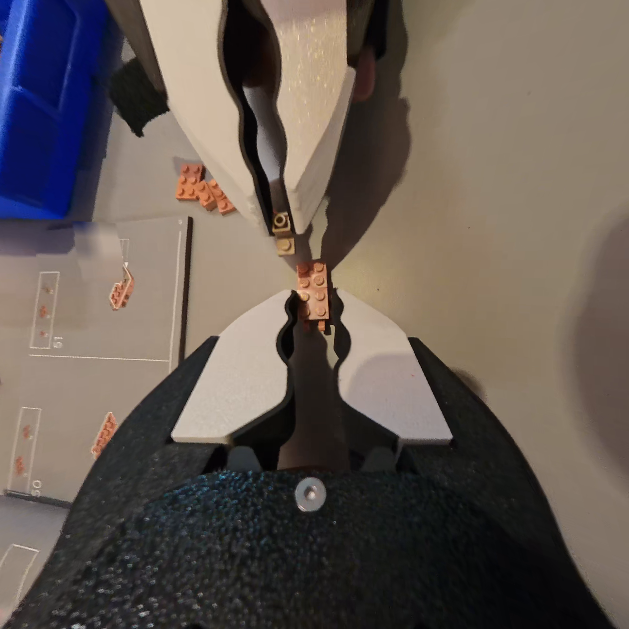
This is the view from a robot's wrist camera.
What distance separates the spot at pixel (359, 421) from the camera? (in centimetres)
It's roughly 6.7 cm from the lens.
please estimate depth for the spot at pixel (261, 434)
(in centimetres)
Close to 6.8 cm.
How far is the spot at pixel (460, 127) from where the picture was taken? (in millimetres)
Approximately 142 mm.
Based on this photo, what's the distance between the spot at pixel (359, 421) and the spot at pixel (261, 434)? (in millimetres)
roughly 25 mm
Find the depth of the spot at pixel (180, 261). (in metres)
It's roughly 0.167 m from the lens.
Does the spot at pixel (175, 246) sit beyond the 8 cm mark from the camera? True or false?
true
